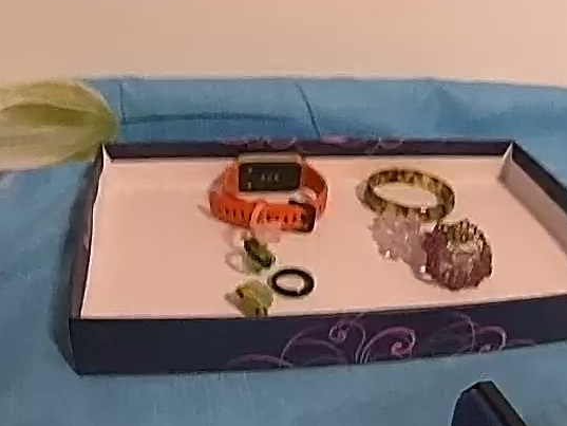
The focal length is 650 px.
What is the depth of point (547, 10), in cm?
49.3
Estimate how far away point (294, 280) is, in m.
0.335
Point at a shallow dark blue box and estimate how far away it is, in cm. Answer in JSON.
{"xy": [480, 316], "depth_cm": 27.0}
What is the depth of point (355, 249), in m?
0.361
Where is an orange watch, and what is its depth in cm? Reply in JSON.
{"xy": [269, 172], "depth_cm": 41.3}
